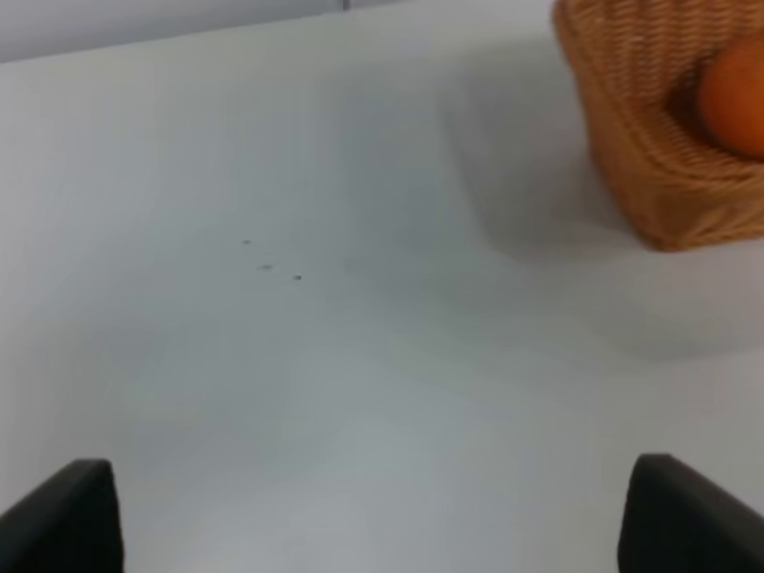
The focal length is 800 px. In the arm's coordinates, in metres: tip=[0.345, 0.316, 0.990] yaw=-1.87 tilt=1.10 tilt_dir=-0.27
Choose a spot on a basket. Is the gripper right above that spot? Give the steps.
Basket: at (639, 145)
Going straight down, the gripper lands: below the image
Gap right in the image ≈ 0.139 m
Gap up in the image ≈ 0.278 m
Image right, in the arm's axes = (cos(yaw), sin(yaw)) = (cos(-1.87), sin(-1.87)) = (-0.295, -0.956)
Image up, in the arm's axes = (-sin(yaw), cos(yaw)) = (0.956, -0.295)
Move = gap right × image right + gap up × image up = 0.139 × (-0.295, -0.956) + 0.278 × (0.956, -0.295) = (0.225, -0.215) m
Goal = tip + move = (0.345, 0.316) + (0.225, -0.215) = (0.570, 0.101) m
Length of the move = √(0.225² + (-0.215)²) = 0.311 m
Lined up (within 0.02 m)? 0.311 ≥ 0.02, so no
